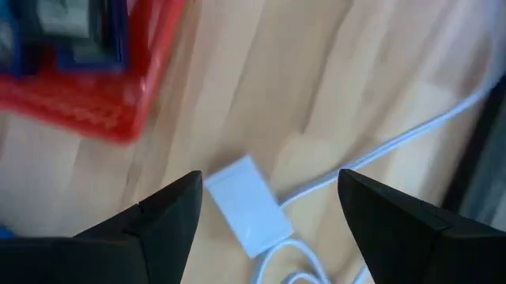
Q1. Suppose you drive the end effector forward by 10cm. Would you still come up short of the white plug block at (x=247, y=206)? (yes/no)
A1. No

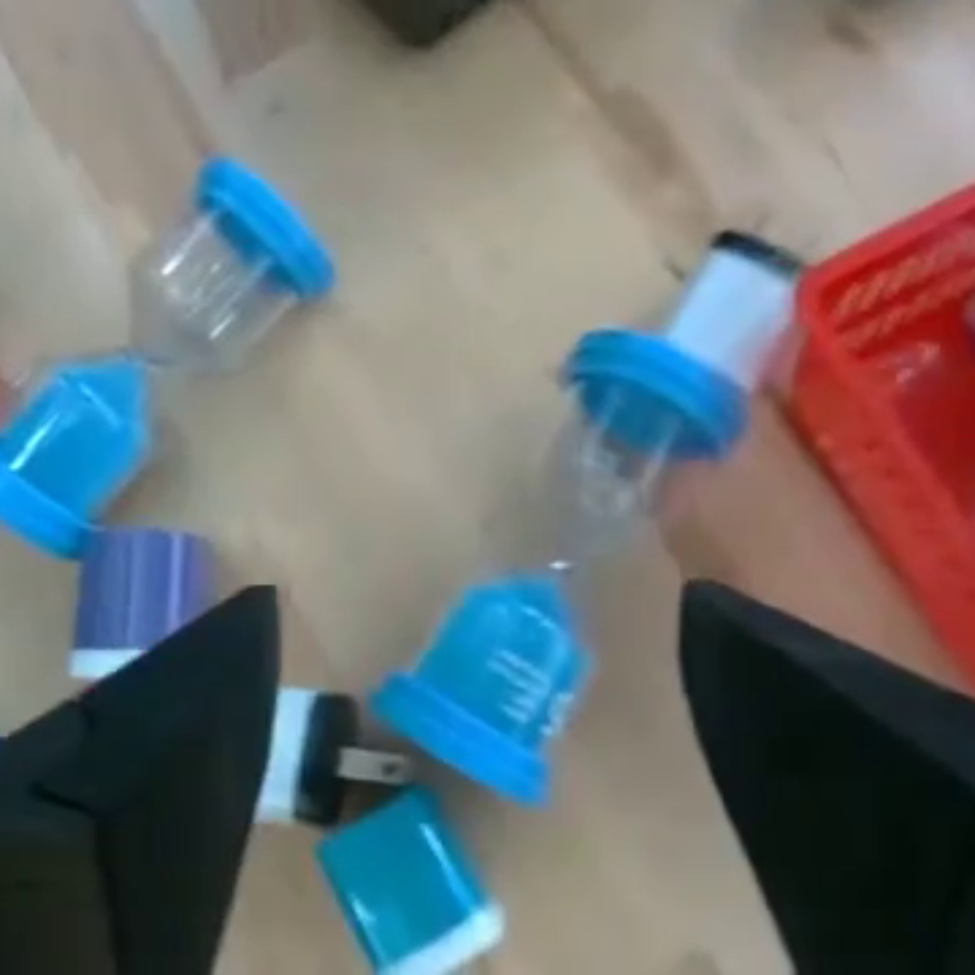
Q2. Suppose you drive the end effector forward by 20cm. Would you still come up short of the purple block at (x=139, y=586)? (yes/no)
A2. No

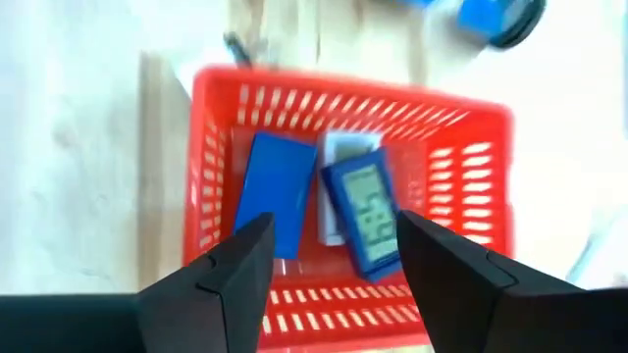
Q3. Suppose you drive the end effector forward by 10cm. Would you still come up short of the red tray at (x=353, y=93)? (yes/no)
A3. No

